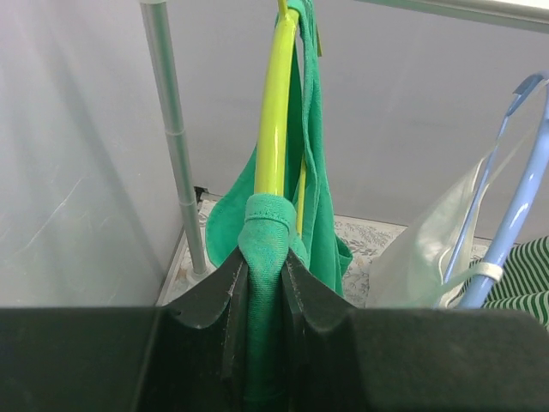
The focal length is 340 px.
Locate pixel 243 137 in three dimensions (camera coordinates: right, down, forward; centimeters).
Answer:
(-4.8, -14.0, 66.2)

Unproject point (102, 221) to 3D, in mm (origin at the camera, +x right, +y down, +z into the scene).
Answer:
(-220, 17, 446)

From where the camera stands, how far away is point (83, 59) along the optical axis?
0.36 m

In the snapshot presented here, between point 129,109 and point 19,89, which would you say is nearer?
point 19,89

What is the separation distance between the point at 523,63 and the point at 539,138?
1.066 ft

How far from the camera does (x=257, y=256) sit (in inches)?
4.52

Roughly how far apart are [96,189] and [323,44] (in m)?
0.38

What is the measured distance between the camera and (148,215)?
0.58 m

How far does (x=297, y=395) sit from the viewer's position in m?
0.07

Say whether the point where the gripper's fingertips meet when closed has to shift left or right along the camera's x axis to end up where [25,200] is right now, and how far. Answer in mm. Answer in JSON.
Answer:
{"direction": "left", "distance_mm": 226}

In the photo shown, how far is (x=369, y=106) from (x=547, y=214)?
472 mm

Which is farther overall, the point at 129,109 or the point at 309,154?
the point at 129,109

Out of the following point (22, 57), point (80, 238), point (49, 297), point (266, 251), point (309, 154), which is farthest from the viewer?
point (80, 238)

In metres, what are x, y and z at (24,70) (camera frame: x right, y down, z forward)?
(-0.212, -0.120, 0.289)

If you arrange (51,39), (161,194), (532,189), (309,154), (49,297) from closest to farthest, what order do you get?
(309,154)
(532,189)
(51,39)
(49,297)
(161,194)

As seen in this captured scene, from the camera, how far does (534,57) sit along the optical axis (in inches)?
18.39

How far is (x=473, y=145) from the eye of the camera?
0.59 meters

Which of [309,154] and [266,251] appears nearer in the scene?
[266,251]

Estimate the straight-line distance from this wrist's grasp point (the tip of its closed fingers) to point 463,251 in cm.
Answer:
24.9

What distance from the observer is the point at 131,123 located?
1.574ft

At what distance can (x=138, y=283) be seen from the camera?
0.58m

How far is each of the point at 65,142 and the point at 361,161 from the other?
0.51 m

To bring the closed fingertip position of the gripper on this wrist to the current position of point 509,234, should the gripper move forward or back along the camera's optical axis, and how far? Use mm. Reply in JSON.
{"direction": "forward", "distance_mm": 70}

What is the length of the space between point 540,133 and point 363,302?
470 millimetres

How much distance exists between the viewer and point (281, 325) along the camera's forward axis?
106mm

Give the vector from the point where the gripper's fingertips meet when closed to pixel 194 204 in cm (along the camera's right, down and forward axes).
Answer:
(-9.9, -2.4, 31.2)

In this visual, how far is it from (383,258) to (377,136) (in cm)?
22.0
